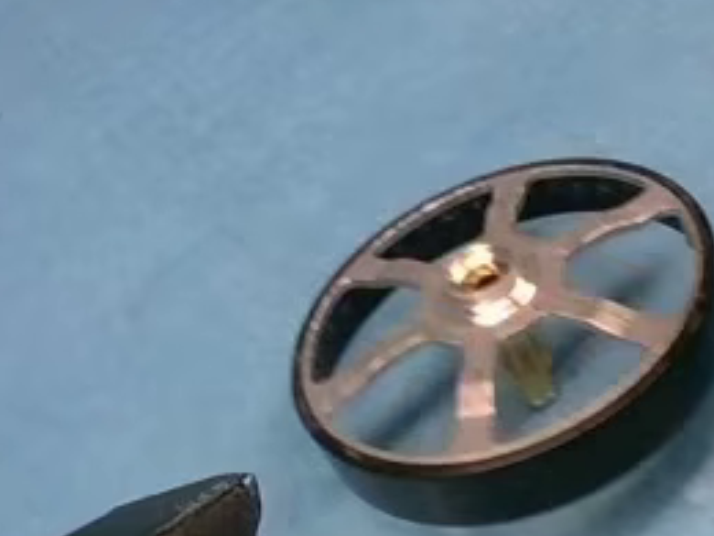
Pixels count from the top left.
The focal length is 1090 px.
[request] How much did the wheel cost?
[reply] The photo doesn't show what the wheel cost.
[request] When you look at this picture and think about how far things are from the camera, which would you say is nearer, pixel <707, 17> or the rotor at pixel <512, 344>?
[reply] the rotor at pixel <512, 344>
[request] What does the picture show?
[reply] A spoked, copper-toned metal wheel with a dark rim lies on a blue surface, with the tip of a dark object at the bottom edge.
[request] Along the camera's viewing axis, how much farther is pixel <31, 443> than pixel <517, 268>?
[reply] about 5 cm
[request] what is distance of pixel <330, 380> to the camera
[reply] about 21 cm
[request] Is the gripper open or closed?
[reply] Can't tell from this view
